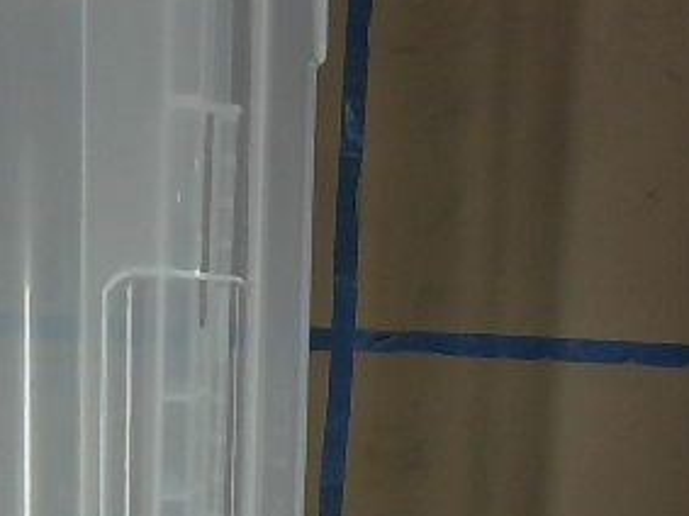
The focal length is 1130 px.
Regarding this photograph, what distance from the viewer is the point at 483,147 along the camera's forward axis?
1.574ft

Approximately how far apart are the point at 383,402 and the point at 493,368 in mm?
48

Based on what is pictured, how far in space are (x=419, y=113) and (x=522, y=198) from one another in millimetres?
55

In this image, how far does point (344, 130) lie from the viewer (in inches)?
18.71

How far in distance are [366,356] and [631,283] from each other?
0.12 metres

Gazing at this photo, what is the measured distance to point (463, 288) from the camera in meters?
0.48

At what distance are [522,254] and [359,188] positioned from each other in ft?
0.24

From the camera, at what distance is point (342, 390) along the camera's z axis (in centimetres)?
48.0

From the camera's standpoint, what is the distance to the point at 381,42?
475 mm

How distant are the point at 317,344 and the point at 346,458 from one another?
5.1cm

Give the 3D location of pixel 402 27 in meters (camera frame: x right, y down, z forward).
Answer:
(0.023, -0.093, 0.475)

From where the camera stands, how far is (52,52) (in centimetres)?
44.6

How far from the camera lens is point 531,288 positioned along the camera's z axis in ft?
1.59

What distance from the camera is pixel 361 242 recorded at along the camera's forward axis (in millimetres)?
478

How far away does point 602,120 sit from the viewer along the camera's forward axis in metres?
0.48

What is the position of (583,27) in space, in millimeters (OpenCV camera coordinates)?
(96, -92, 481)

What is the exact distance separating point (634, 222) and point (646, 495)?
117 millimetres

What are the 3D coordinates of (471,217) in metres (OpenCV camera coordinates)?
(0.052, -0.016, 0.481)
